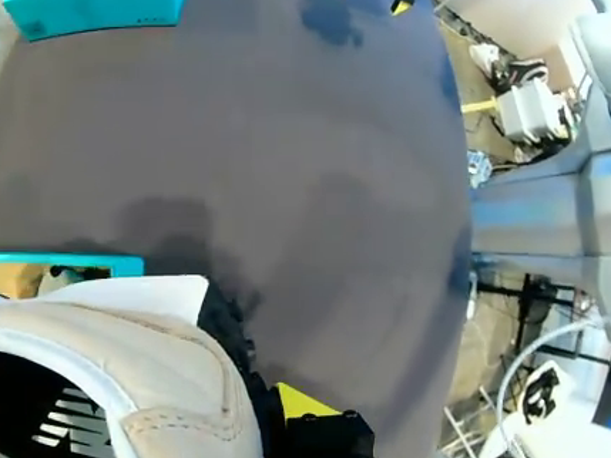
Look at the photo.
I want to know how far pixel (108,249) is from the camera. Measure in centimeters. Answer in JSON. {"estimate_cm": 35}
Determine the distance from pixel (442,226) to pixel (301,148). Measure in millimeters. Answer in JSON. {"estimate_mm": 326}
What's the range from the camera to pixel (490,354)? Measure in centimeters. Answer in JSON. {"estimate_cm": 179}
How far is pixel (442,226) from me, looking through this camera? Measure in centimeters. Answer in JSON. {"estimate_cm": 58}
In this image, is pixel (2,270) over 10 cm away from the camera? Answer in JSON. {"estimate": true}
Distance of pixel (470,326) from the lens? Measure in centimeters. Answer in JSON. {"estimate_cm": 167}
